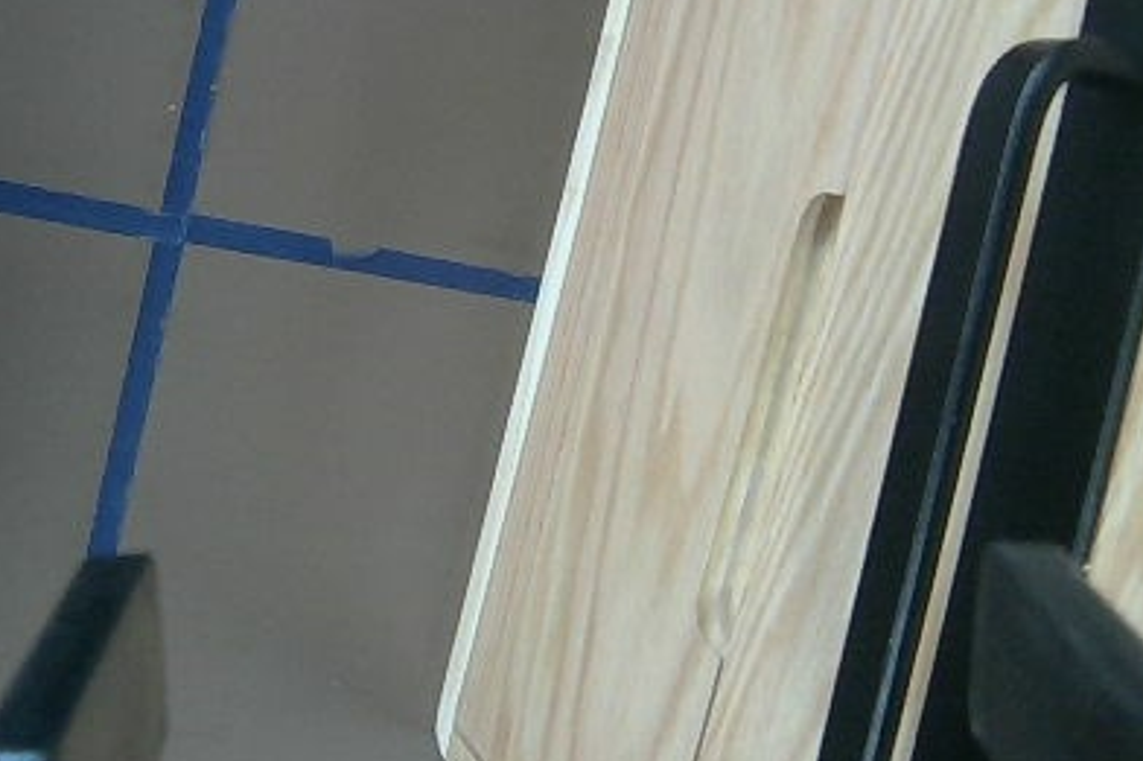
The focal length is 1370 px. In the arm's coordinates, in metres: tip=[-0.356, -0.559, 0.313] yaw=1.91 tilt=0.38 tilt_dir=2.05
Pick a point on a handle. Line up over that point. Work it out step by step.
Handle: pixel (1126, 74)
Spot straight below the gripper: (183, 253)
Gap right in the picture ≈ 0.134 m
Gap up in the picture ≈ 0.057 m
Picture right, in the arm's axes = (cos(yaw), sin(yaw)) = (cos(1.91), sin(1.91)) = (-0.333, 0.943)
Picture up, in the arm's axes = (-sin(yaw), cos(yaw)) = (-0.943, -0.333)
Move = gap right × picture right + gap up × picture up = 0.134 × (-0.333, 0.943) + 0.057 × (-0.943, -0.333) = (-0.098, 0.107) m
Goal = tip + move = (-0.356, -0.559) + (-0.098, 0.107) = (-0.454, -0.452) m
Length of the move = √((-0.098)² + 0.107²) = 0.145 m
Lined up already (within 0.02 m)? 0.145 ≥ 0.02, so no
